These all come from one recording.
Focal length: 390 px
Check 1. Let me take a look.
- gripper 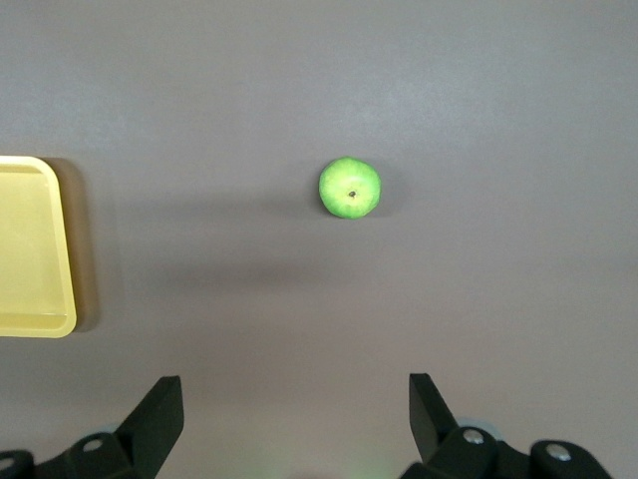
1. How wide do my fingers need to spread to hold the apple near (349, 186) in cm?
7.5 cm
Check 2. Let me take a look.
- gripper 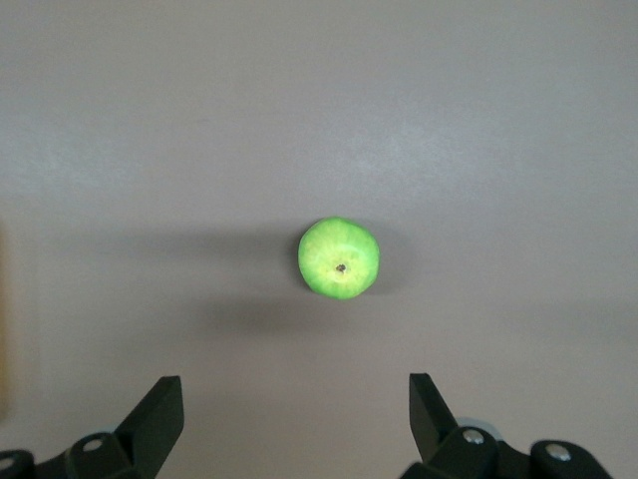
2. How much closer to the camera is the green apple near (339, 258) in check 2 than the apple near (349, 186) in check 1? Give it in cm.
12.1 cm
